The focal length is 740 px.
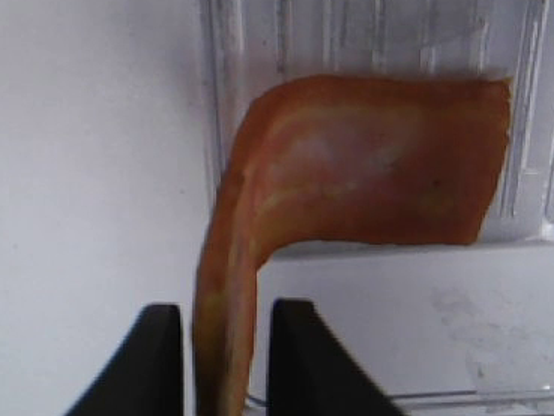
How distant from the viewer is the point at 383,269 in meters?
0.200

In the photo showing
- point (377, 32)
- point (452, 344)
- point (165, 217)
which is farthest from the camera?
point (452, 344)

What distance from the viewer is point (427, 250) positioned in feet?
0.647

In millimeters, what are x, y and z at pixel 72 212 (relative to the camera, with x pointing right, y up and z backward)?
(-52, -1, -185)

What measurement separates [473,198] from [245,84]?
6.1 cm

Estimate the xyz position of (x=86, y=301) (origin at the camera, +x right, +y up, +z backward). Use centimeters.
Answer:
(-5.2, -2.5, -19.9)

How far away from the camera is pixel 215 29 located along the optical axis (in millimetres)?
163

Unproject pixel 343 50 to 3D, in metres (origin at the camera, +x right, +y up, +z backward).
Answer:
(0.015, 0.036, -0.168)

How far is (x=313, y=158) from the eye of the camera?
0.171 metres

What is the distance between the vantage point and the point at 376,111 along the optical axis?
0.171 metres

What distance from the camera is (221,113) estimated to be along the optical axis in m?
0.173

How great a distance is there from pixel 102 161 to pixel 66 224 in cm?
2.1

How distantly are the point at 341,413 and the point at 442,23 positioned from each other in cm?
10.7

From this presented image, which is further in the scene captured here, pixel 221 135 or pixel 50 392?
pixel 50 392

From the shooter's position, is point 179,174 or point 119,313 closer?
point 179,174

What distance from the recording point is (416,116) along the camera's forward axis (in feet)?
0.563

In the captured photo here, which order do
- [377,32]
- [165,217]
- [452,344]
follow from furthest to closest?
[452,344] → [165,217] → [377,32]

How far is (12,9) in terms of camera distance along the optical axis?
15.8cm

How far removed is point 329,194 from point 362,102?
23 mm

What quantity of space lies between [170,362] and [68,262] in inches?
4.01

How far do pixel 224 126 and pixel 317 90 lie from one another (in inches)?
0.96

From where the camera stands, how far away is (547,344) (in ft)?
0.710

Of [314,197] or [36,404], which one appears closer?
[314,197]
